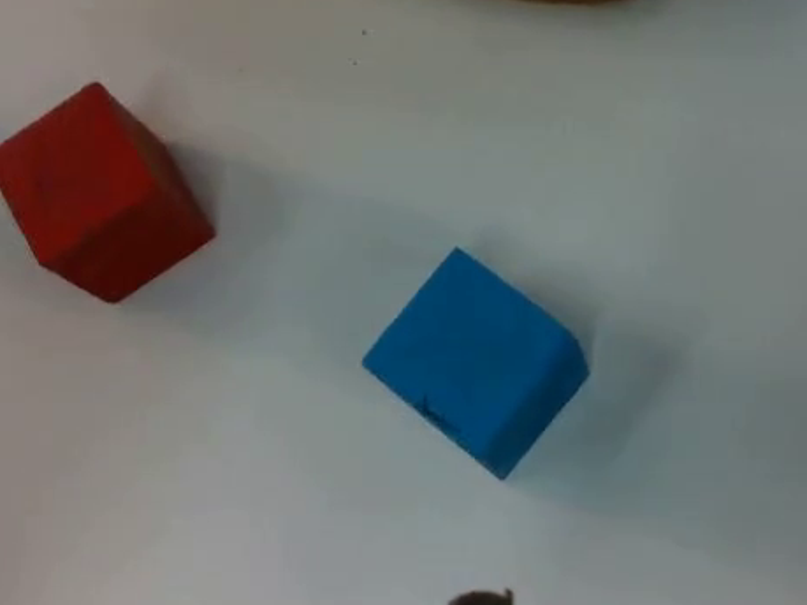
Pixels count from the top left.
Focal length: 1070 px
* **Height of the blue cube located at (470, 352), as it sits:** 48 millimetres.
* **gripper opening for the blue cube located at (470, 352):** 62 millimetres.
